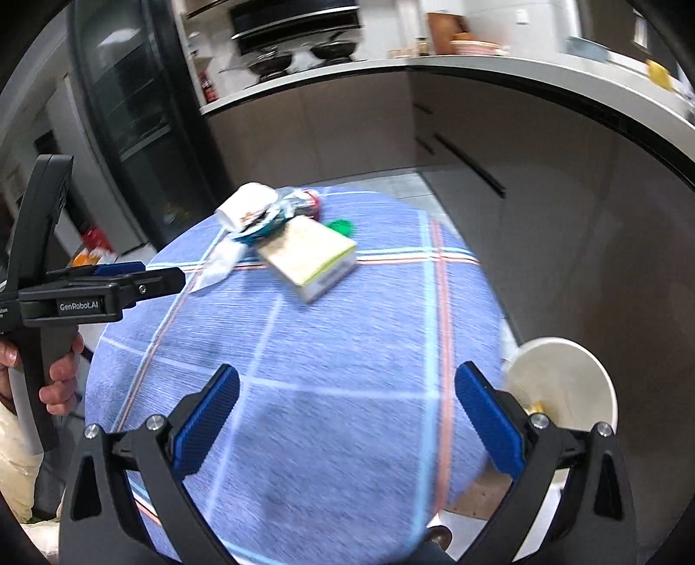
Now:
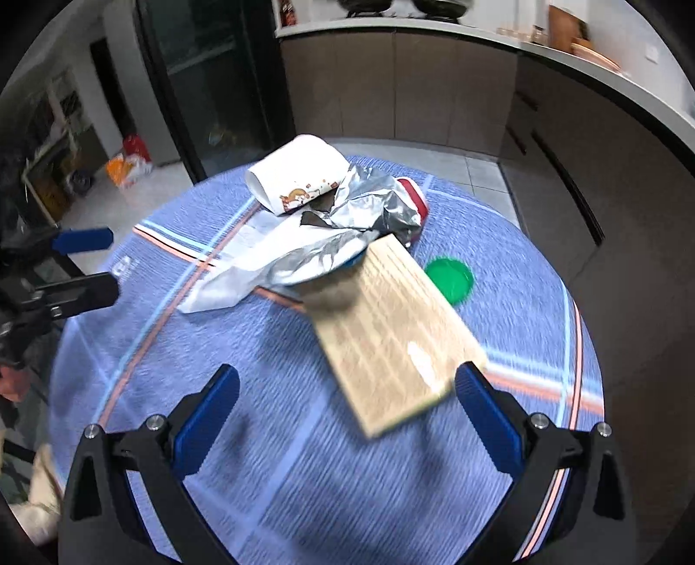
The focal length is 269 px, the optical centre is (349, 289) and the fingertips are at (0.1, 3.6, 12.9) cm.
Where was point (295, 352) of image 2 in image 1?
[262, 285]
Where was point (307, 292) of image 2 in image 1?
[261, 247]
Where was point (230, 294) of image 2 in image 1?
[221, 269]
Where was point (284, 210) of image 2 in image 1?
[243, 227]
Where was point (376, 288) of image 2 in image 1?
[294, 235]
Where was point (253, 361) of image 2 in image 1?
[239, 297]
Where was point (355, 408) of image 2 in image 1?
[293, 279]
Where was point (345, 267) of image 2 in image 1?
[278, 233]
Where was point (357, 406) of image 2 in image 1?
[294, 278]
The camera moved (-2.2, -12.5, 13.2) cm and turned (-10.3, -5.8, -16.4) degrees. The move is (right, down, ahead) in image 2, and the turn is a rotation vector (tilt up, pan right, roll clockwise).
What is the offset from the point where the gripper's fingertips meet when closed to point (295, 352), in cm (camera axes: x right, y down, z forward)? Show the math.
Match in image 1: (262, 285)
Lens distortion: small
Without the rotation = (262, 285) rotated by (10.3, 5.8, 16.4) degrees = (301, 217)
Parallax in y = 217 - 352 = -135 px
Pixels from centre = 217 - 289 = -72 px
Depth = (focal length * move down - pixels from centre * move ahead) / parallax = (269 * (-12.5) - (-72) * 13.2) / (-135) = (-3362.5 - (-950.4)) / (-135) = -2412.1 / (-135) = 17.9 cm
Right of the camera ~ -3.7 cm
Down from the camera ~ 4.3 cm
From the fingertips = (right, down, depth) - fingertips = (-3.7, 4.3, 17.9) - (0.1, 3.6, 12.9) = (-3.8, 0.7, 5.0) cm
Between the fingers? no
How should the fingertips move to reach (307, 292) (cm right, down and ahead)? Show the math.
Match in image 1: (261, 247)
Lens distortion: small
Without the rotation = (261, 247) rotated by (10.3, 5.8, 16.4) degrees = (309, 177)
Parallax in y = 177 - 292 = -115 px
Pixels from centre = 177 - 289 = -112 px
Depth = (focal length * move down - pixels from centre * move ahead) / parallax = (269 * (-12.5) - (-112) * 13.2) / (-115) = (-3362.5 - (-1478.4)) / (-115) = -1884.1 / (-115) = 16.4 cm
Right of the camera = (x - centre x) * depth / focal length = (307 - 349) * 16.4 / 269 = -2.6 cm
Down from the camera = (y - centre y) * depth / focal length = (292 - 289) * 16.4 / 269 = 0.2 cm
From the fingertips = (right, down, depth) - fingertips = (-2.6, 0.2, 16.4) - (0.1, 3.6, 12.9) = (-2.7, -3.4, 3.5) cm
Between the fingers? no
